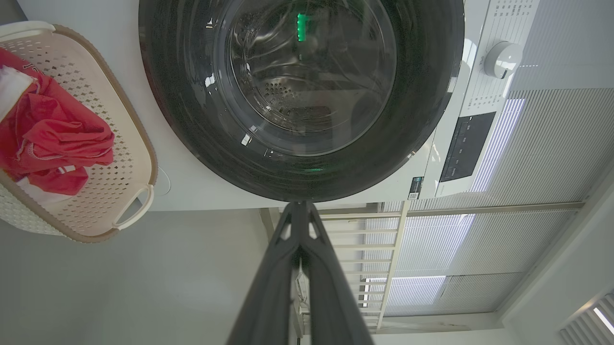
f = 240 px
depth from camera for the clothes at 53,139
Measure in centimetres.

27.6 cm

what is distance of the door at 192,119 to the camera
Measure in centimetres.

41.3 cm

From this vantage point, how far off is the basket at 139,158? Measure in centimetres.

48.6 cm

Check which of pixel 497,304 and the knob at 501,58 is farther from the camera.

pixel 497,304

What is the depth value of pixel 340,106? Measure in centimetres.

44.8 cm

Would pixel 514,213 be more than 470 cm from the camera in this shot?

no

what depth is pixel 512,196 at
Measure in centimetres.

184.7 cm

